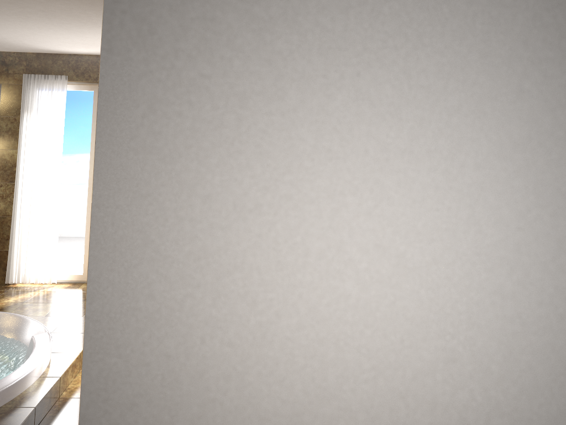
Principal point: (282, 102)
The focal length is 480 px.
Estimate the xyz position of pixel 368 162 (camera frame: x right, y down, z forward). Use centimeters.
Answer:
(27, 19, 153)

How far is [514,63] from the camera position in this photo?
1582mm

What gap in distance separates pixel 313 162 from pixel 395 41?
0.48 meters

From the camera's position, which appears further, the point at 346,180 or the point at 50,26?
the point at 50,26

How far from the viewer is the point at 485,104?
5.14 ft

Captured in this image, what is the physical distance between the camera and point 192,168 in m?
1.50

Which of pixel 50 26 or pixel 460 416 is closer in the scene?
pixel 460 416

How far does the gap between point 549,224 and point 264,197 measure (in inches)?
36.6

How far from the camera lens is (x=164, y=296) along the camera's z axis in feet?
4.83

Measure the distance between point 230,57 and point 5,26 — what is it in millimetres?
3283

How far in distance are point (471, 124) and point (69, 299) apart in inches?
179

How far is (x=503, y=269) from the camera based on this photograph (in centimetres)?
153

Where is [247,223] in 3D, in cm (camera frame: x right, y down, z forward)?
(-11, 38, 150)

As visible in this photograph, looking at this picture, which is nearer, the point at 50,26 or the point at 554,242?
the point at 554,242

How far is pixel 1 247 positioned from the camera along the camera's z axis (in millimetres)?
5104

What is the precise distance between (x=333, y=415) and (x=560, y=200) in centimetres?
99

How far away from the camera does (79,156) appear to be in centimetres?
1893

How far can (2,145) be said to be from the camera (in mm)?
5181

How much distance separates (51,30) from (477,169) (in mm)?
3740

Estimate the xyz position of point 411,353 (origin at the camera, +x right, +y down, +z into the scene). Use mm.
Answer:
(403, 785, 1496)

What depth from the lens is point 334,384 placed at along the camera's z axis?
4.85 feet
